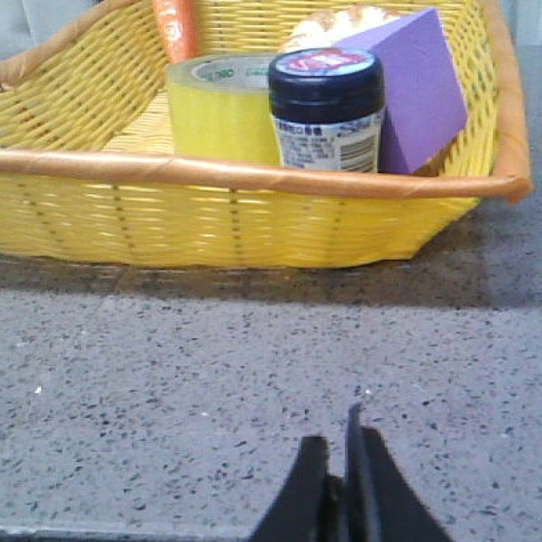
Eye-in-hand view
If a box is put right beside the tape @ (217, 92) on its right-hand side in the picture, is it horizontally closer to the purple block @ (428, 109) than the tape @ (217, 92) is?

yes

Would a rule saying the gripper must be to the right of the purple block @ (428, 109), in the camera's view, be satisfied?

no

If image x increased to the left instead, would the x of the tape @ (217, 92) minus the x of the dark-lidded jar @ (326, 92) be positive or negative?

positive

